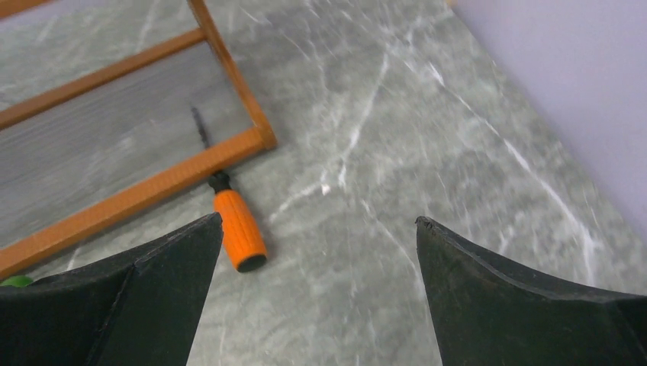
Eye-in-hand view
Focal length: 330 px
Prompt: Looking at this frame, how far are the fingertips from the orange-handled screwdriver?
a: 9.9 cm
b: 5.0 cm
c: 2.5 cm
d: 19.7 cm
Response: a: 9.9 cm

